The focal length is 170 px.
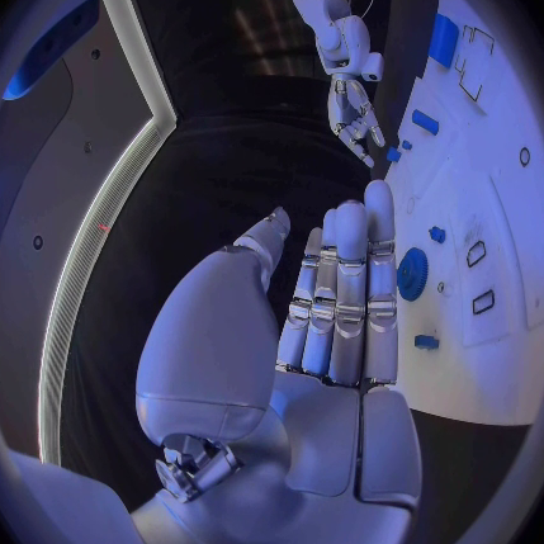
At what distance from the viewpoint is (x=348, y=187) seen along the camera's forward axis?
755 millimetres

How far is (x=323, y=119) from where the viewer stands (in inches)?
37.09

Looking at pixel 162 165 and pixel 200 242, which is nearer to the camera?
pixel 200 242

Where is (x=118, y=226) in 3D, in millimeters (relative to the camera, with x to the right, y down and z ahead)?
(-1122, -268, 928)

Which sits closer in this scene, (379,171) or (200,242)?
(379,171)

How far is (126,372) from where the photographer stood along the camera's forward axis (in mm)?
626

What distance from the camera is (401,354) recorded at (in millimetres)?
195

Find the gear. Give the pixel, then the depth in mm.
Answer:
(414, 274), 186 mm

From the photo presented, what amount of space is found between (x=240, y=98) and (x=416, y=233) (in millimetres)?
1415

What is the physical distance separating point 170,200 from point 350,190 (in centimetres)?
101.2

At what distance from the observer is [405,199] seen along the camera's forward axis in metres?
0.25

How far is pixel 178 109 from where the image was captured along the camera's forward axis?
1.19 meters

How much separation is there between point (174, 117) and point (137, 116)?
358 millimetres

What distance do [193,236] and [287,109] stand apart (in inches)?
38.32

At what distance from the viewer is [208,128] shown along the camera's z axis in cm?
108.3

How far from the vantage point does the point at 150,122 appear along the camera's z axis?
1.02 metres

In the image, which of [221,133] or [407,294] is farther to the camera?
[221,133]

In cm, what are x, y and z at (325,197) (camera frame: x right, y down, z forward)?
(25.1, -28.1, 75.2)
